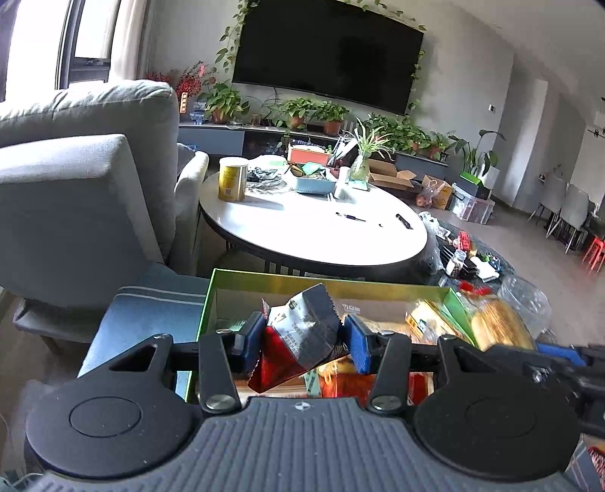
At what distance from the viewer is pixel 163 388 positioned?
6.1 centimetres

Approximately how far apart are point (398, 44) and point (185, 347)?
9.094ft

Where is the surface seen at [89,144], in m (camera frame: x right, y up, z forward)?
(-0.251, 0.129, 0.245)

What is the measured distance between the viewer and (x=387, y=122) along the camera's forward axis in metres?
2.245

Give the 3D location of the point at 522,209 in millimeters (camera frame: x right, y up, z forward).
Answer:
(3432, 690, 3401)

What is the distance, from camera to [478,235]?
7.155ft

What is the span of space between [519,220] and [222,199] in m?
4.041

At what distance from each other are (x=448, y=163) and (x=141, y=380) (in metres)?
3.105

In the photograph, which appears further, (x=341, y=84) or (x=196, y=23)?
(x=341, y=84)

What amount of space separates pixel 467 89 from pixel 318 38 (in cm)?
170.2

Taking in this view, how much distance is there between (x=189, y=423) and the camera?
5.1 cm

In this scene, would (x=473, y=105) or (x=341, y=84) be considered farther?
(x=473, y=105)

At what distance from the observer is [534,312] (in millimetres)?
230

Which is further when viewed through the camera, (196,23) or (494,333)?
(196,23)

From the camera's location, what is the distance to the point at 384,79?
6.876ft

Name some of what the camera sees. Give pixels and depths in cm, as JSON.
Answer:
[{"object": "green open box", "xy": [265, 278], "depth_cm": 26.9}, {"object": "white round table", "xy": [314, 231], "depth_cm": 71.7}, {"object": "grey armchair", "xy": [76, 189], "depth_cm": 23.8}, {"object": "yellow can", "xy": [233, 180], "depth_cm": 75.8}]

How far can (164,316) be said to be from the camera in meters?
0.277

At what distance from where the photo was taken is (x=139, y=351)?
0.262 ft
